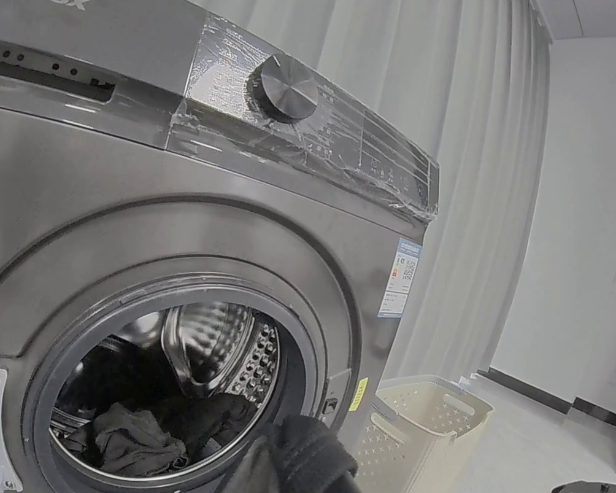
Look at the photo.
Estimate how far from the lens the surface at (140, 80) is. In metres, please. 0.189 metres
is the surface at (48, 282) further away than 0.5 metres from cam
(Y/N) N
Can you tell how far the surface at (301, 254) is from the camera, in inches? 13.1 inches
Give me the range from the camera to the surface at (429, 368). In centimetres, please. 153.4 centimetres
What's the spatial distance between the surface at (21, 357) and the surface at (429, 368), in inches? 66.6 inches
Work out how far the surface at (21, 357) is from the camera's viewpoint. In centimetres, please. 17.8 centimetres
